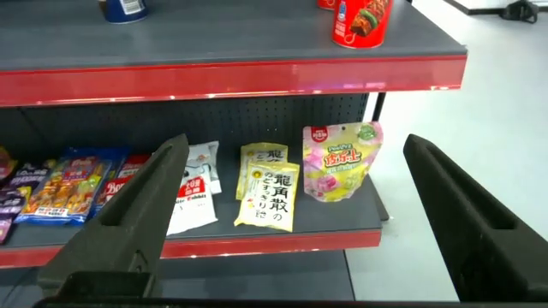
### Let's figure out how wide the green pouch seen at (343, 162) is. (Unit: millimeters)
165

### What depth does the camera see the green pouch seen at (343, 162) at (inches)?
24.5

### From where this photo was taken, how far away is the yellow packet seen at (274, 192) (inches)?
26.7

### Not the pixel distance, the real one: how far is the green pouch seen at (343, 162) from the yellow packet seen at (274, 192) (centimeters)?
17.8

